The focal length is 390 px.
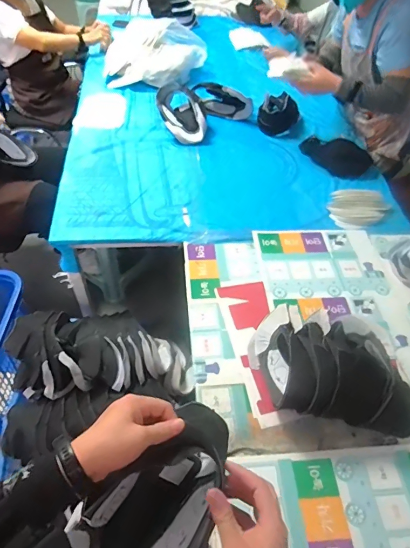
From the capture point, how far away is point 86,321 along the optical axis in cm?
128.1

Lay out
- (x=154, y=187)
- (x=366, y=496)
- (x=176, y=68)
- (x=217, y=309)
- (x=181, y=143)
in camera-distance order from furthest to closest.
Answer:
(x=176, y=68), (x=181, y=143), (x=154, y=187), (x=217, y=309), (x=366, y=496)

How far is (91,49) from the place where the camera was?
6.802 feet

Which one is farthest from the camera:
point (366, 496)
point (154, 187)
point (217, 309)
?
point (154, 187)

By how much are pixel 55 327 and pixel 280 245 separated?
769mm

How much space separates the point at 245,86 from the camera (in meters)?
2.01

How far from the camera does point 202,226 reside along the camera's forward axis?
128.1cm

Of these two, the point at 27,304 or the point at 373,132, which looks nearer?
the point at 373,132

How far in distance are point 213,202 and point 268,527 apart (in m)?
1.08

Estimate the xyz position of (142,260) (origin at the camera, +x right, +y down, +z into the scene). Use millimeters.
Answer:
(-318, -70, 1966)

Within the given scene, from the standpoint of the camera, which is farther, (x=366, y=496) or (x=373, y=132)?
(x=373, y=132)

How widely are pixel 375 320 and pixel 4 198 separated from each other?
1.40 meters

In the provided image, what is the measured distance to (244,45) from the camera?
88.95 inches

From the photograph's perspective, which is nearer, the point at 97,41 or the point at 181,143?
the point at 181,143

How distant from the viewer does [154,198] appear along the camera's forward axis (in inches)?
53.76

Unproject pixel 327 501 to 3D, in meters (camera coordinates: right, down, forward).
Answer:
(0.250, 0.464, 0.789)

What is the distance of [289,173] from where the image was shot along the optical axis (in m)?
1.49

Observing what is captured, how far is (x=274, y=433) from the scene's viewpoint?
871 mm

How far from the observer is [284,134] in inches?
65.89

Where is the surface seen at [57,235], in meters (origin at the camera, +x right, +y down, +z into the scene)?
(-0.457, -0.118, 1.197)

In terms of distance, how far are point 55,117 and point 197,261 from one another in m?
1.59

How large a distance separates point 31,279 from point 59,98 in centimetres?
107.4

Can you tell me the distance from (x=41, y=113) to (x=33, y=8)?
0.51 m
